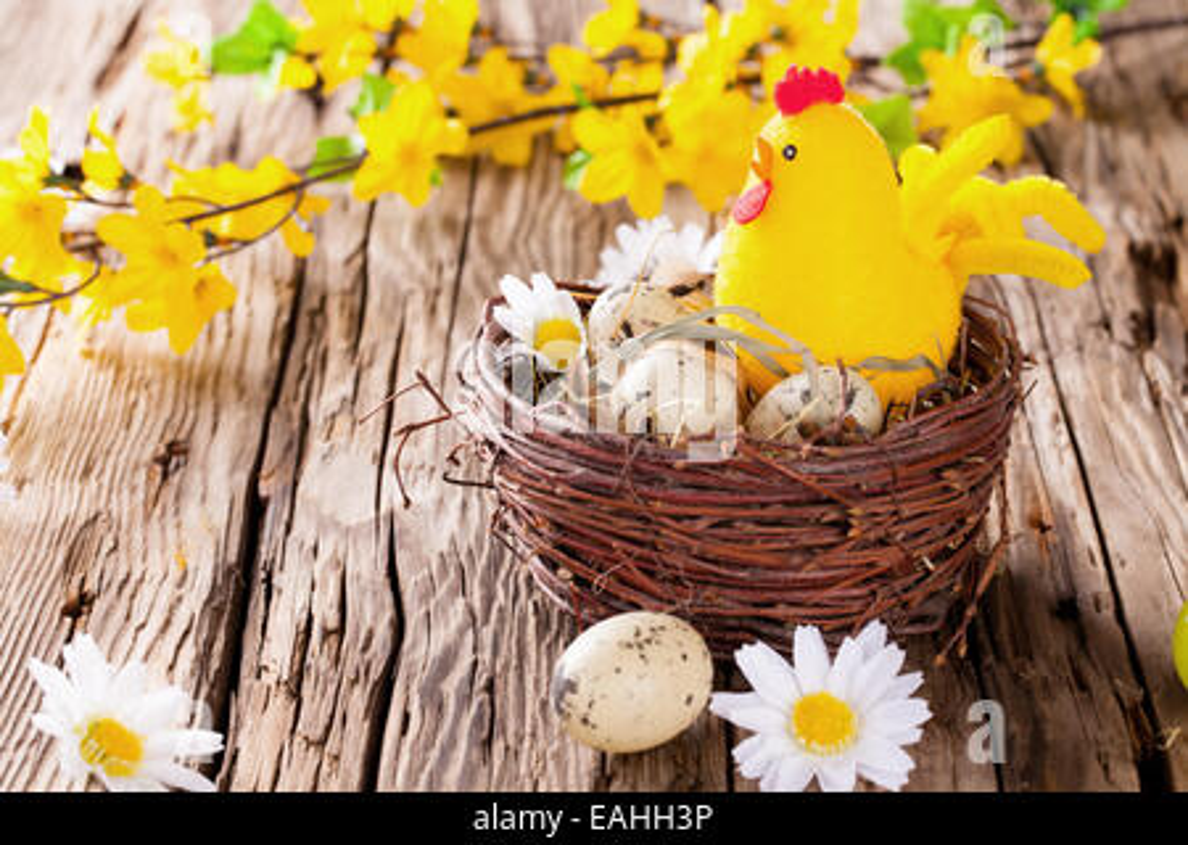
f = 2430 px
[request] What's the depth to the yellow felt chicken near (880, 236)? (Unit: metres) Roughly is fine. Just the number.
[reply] 0.52
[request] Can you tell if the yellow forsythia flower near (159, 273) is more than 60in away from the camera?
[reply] no
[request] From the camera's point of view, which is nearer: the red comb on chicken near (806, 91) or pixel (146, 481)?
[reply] red comb on chicken near (806, 91)
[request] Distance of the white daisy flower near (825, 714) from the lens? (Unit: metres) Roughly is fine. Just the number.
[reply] 0.50
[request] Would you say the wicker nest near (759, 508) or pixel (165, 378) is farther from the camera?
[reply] pixel (165, 378)
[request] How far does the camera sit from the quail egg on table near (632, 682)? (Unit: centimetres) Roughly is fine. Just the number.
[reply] 49
